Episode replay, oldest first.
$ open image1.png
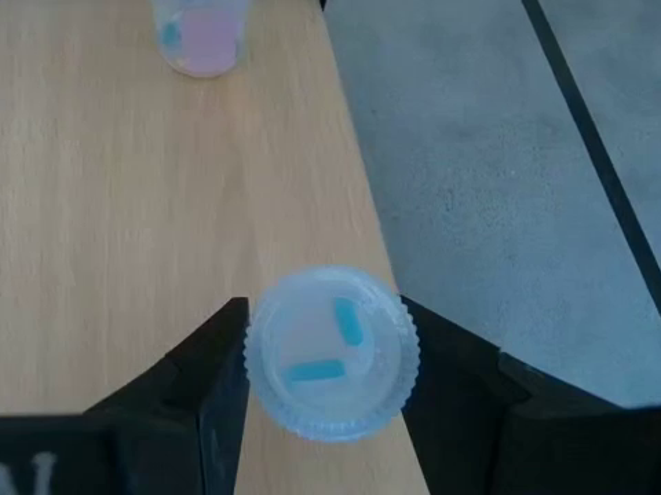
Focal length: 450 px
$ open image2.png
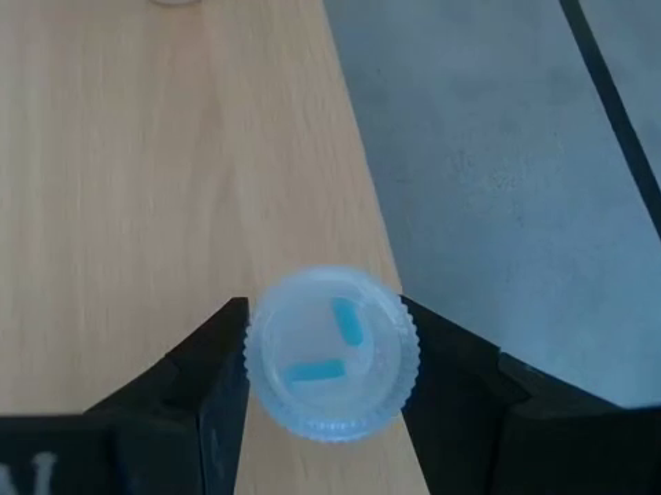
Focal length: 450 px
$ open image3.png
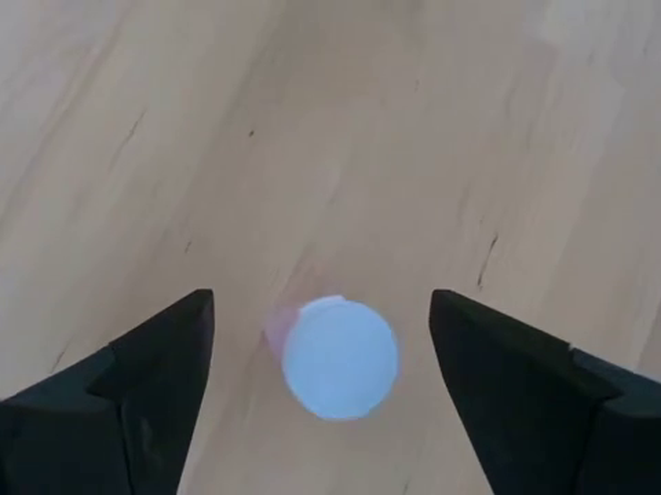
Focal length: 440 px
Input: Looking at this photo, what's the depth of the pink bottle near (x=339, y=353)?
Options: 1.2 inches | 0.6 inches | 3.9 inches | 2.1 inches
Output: 3.9 inches
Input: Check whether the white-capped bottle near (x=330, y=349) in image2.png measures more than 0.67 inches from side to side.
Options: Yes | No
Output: Yes
